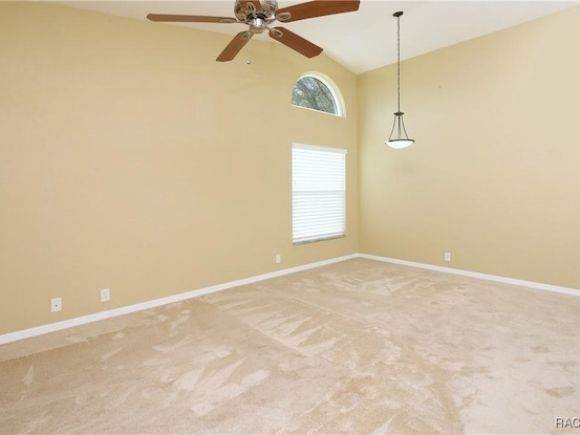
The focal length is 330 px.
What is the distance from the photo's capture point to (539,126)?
3962mm

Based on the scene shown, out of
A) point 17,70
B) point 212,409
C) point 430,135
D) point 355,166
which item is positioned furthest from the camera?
point 355,166

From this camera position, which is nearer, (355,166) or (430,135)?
(430,135)

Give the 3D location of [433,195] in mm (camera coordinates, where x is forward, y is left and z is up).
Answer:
(5041, -2232, 342)

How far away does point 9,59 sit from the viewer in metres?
2.82

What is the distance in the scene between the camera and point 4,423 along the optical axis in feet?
6.10

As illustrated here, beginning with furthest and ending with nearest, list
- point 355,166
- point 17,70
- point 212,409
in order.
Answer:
point 355,166
point 17,70
point 212,409

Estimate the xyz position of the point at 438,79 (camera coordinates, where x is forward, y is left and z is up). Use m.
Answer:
(4.87, -2.23, 2.07)

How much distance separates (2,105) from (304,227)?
3783 millimetres

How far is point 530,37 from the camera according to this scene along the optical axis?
3.98 meters

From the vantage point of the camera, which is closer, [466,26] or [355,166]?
[466,26]

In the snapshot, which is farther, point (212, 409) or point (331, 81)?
point (331, 81)

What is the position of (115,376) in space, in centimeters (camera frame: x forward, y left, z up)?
(230, 121, -111)

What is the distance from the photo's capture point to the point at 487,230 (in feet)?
14.8

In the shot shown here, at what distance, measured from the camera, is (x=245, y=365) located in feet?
7.93

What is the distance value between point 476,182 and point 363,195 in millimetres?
1944

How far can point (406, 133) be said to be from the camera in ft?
17.4

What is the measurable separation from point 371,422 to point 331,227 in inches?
160

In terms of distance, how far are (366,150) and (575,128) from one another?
2.90m

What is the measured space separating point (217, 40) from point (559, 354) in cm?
462

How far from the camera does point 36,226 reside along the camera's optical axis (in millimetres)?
2974

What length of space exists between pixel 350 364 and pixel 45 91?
3495 millimetres

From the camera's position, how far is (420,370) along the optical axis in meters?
2.29
